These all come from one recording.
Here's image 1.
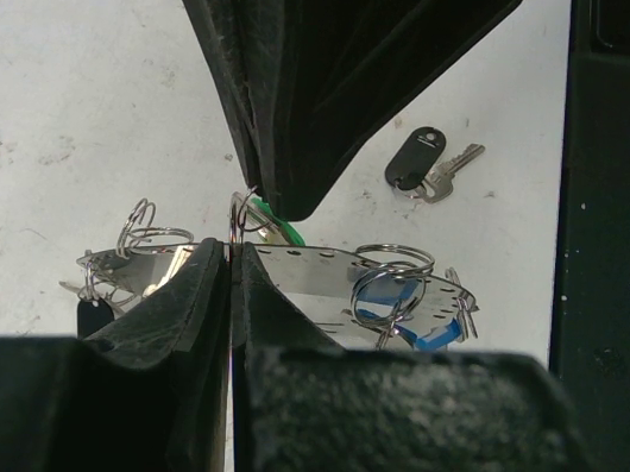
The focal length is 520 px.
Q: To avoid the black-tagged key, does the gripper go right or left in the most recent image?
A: Left
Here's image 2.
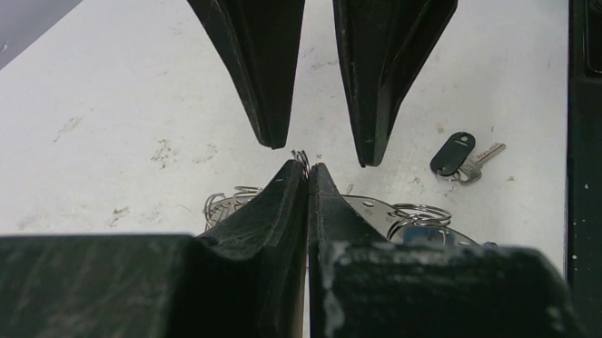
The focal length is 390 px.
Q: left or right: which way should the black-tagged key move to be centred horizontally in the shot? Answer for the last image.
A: Left
